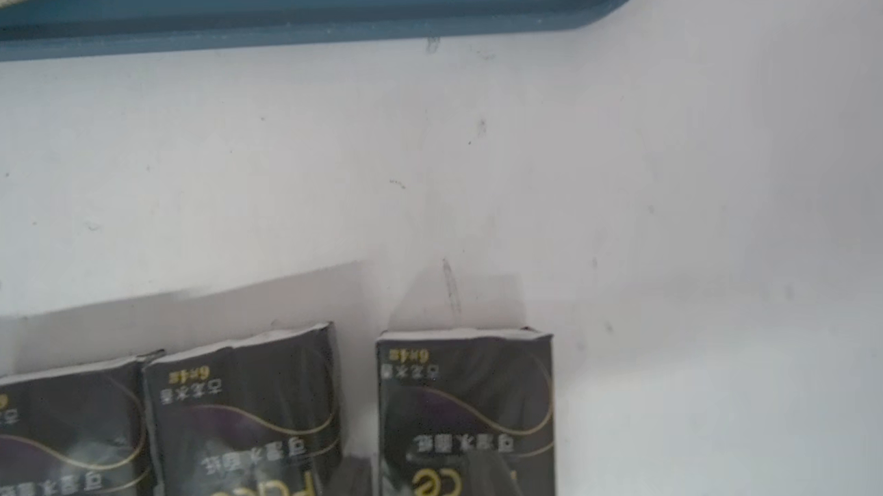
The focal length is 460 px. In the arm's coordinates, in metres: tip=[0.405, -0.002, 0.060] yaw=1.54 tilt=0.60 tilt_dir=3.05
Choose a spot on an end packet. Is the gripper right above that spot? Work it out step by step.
End packet: at (464, 403)
Going straight down, the gripper lands at: (390, 426)
Error right in the picture ≈ 0.019 m
Error up in the picture ≈ 0.006 m
Picture right, in the arm's axes = (cos(yaw), sin(yaw)) = (cos(1.54), sin(1.54)) = (0.031, 1.000)
Picture up, in the arm's axes = (-sin(yaw), cos(yaw)) = (-1.000, 0.031)
Move = error right × picture right + error up × picture up = 0.019 × (0.031, 1.000) + 0.006 × (-1.000, 0.031) = (-0.005, 0.019) m
Target = tip + move = (0.405, -0.002) + (-0.005, 0.019) = (0.400, 0.017) m
Length of the move = √((-0.005)² + 0.019²) = 0.01965 m
Lined up (within 0.02 m)? 0.01965 < 0.02, so yes
